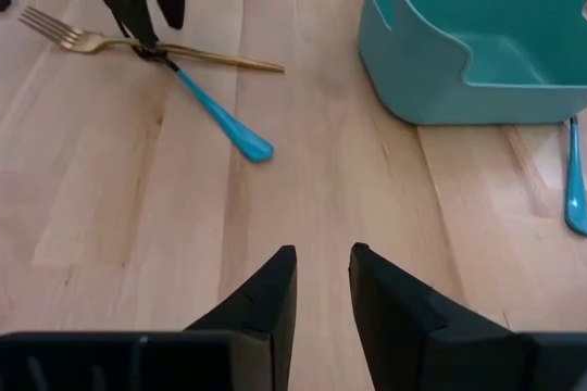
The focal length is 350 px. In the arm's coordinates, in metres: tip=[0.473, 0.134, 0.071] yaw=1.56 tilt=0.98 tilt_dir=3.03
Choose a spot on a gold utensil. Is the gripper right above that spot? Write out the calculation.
Gold utensil: pixel (82, 41)
Going straight down, the gripper lands at: (291, 326)
Gap right in the picture ≈ -0.159 m
Gap up in the picture ≈ 0.194 m
Picture right, in the arm's axes = (cos(yaw), sin(yaw)) = (cos(1.56), sin(1.56)) = (0.011, 1.000)
Picture up, in the arm's axes = (-sin(yaw), cos(yaw)) = (-1.000, 0.011)
Move = gap right * picture right + gap up * picture up = -0.159 * (0.011, 1.000) + 0.194 * (-1.000, 0.011) = (-0.196, -0.157) m
Goal = tip + move = (0.473, 0.134) + (-0.196, -0.157) = (0.277, -0.023) m
Distance to move = sqrt((-0.196)^2 + (-0.157)^2) = 0.251 m
Lined up (within 0.02 m)? 0.251 >= 0.02, so no
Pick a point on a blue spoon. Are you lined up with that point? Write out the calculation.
Blue spoon: pixel (576, 207)
Going straight down, the gripper lands at: (291, 326)
Gap right in the picture ≈ 0.203 m
Gap up in the picture ≈ 0.088 m
Picture right, in the arm's axes = (cos(yaw), sin(yaw)) = (cos(1.56), sin(1.56)) = (0.011, 1.000)
Picture up, in the arm's axes = (-sin(yaw), cos(yaw)) = (-1.000, 0.011)
Move = gap right * picture right + gap up * picture up = 0.203 * (0.011, 1.000) + 0.088 * (-1.000, 0.011) = (-0.086, 0.204) m
Goal = tip + move = (0.473, 0.134) + (-0.086, 0.204) = (0.387, 0.338) m
Distance to move = sqrt((-0.086)^2 + 0.204^2) = 0.221 m
Lined up (within 0.02 m)? 0.221 >= 0.02, so no
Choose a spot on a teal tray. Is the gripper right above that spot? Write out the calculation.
Teal tray: pixel (481, 61)
Going straight down, the gripper lands at: (291, 326)
Gap right in the picture ≈ 0.177 m
Gap up in the picture ≈ 0.247 m
Picture right, in the arm's axes = (cos(yaw), sin(yaw)) = (cos(1.56), sin(1.56)) = (0.011, 1.000)
Picture up, in the arm's axes = (-sin(yaw), cos(yaw)) = (-1.000, 0.011)
Move = gap right * picture right + gap up * picture up = 0.177 * (0.011, 1.000) + 0.247 * (-1.000, 0.011) = (-0.245, 0.180) m
Goal = tip + move = (0.473, 0.134) + (-0.245, 0.180) = (0.228, 0.314) m
Distance to move = sqrt((-0.245)^2 + 0.180^2) = 0.304 m
Lined up (within 0.02 m)? 0.304 >= 0.02, so no
